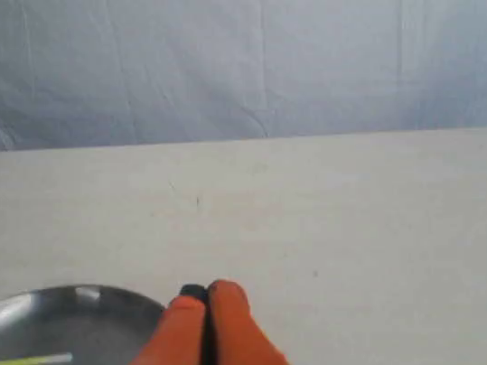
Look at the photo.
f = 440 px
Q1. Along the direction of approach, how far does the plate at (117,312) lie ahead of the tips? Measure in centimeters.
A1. 23.0 cm.

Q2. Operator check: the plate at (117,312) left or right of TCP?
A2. Left.

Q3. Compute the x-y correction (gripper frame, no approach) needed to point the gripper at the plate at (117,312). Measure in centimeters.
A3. 7.8 cm left and 15.7 cm down.

